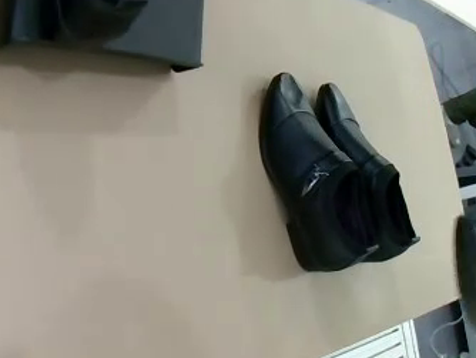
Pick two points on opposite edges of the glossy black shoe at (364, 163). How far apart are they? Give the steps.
True span ≈ 25.9 cm
Opposite edges: (338, 89), (397, 254)
Span in pixels = sqrt((397 - 338)^2 + (254 - 89)^2) = 175 px
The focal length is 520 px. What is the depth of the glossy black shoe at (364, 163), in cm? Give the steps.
Depth = focal length * true span / span in pixels = 520 * 25.9 / 175 = 77.0 cm
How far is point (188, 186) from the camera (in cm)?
57.4
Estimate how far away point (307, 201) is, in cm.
63.2
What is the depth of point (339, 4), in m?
0.856
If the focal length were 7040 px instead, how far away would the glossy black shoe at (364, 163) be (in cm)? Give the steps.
Depth = focal length * true span / span in pixels = 7040 * 25.9 / 175 = 1041.9 cm
